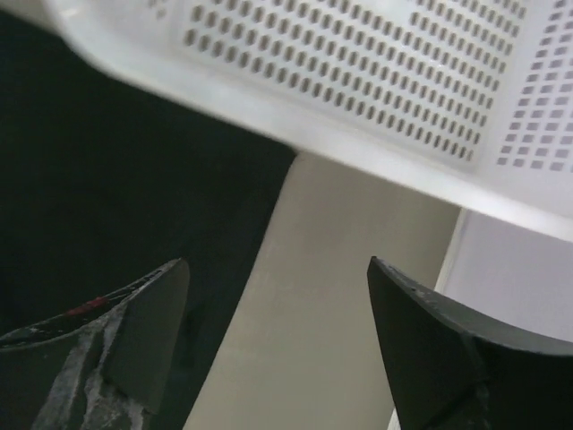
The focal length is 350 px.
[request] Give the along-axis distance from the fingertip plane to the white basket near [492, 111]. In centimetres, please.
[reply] 18.6
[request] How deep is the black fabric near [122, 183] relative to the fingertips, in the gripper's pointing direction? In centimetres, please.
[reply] 9.2
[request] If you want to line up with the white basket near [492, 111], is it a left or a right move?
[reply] right
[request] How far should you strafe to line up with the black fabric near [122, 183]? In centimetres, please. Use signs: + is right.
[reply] -10.8
